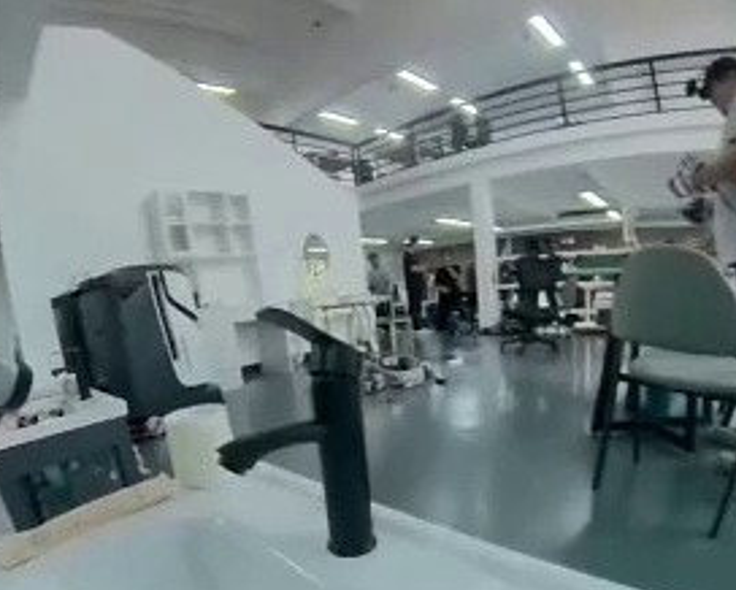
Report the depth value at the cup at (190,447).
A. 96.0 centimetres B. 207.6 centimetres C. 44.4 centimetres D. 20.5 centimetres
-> C
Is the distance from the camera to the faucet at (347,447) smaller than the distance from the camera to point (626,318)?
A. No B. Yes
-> B
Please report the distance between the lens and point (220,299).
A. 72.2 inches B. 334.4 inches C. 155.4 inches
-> C
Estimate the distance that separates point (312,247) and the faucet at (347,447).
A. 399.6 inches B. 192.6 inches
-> B
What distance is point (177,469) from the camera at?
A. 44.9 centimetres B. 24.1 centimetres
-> A
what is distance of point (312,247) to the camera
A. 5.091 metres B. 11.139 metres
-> A
